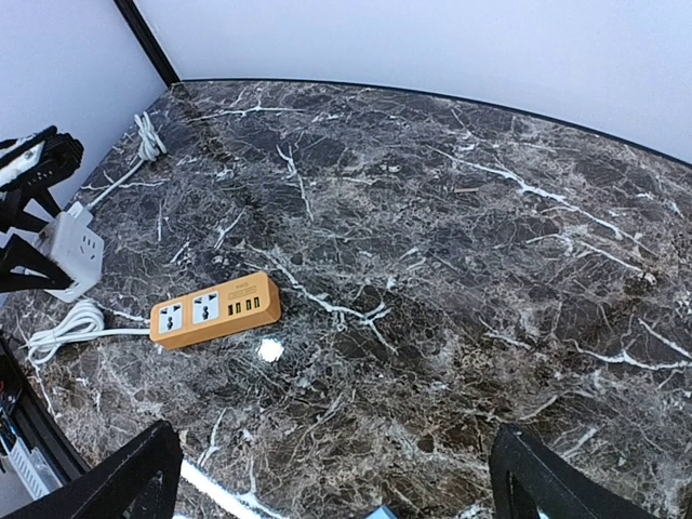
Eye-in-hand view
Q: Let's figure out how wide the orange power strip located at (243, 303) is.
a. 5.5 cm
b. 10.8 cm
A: a
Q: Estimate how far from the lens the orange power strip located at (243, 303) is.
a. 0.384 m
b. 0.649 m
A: a
